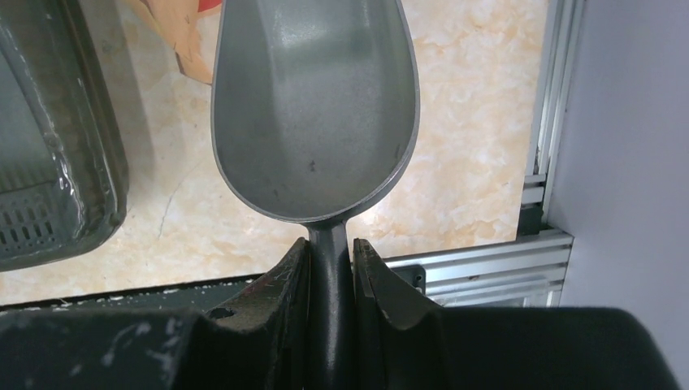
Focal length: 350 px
Question: How far off is the surface at [337, 323] from whoever took this picture? No need to be exact. Answer in a sentence.
Answer: By my estimate, the surface at [337, 323] is 4 inches from the camera.

Question: If I'm looking through this camera, how far away is the surface at [224, 292]? No need to be exact. Answer in a sentence.
Answer: The distance between the camera and the surface at [224, 292] comes out to 17 inches.

Question: Need to know the nearer one: the surface at [6, 139] or the surface at [312, 117]. Answer in a sentence.
Answer: In this photo, of the surface at [6, 139] and the surface at [312, 117], the one closer to the camera is the surface at [312, 117].

Question: Please give distance of the surface at [47, 132] from the surface at [337, 323]. No need to be exact. Answer in a sentence.
Answer: distance from the surface at [47, 132] to the surface at [337, 323] is roughly 11 inches

Question: How far away does the surface at [47, 132] sit from the point where this was shot? No need to be exact. Answer in a sentence.
Answer: The distance between the lens and the surface at [47, 132] is 10 inches.

